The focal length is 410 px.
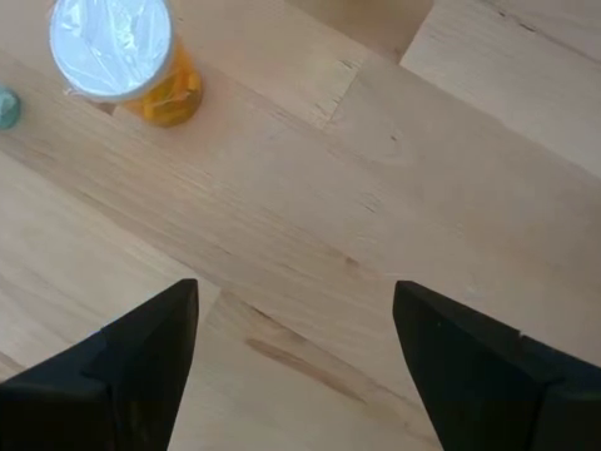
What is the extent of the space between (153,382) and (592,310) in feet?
0.715

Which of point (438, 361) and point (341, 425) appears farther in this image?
point (341, 425)

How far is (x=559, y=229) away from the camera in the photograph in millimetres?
209

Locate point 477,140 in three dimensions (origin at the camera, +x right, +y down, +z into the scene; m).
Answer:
(0.086, -0.042, 0.208)

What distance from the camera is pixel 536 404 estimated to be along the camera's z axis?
0.062 meters

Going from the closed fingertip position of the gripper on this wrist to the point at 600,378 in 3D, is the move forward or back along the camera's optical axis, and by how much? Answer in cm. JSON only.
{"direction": "back", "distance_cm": 4.6}

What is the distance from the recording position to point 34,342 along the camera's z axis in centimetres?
20.6

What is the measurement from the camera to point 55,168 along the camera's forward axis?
0.204 metres

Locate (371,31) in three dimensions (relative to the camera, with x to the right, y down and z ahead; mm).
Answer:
(35, -96, 206)

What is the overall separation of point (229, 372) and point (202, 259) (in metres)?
0.060

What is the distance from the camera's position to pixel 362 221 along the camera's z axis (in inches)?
8.17

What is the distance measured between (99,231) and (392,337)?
16.1 cm

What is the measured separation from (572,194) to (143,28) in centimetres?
20.7

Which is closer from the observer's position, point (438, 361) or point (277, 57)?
point (438, 361)

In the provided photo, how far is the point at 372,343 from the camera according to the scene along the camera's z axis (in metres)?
0.209

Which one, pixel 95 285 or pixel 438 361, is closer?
pixel 438 361

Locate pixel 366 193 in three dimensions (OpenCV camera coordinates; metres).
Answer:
(0.032, -0.016, 0.207)

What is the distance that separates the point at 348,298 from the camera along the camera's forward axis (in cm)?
20.8

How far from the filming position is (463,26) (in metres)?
0.207

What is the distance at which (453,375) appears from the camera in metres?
0.082

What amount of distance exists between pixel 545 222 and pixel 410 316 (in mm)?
146

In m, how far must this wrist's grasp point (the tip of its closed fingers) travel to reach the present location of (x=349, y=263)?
0.101

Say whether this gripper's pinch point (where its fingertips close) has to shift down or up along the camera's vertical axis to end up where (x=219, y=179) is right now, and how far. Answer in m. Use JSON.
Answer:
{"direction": "up", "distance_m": 0.042}

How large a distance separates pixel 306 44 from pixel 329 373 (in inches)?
6.59

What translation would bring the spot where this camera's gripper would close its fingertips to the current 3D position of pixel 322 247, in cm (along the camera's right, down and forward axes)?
(1.1, -0.8, 9.8)
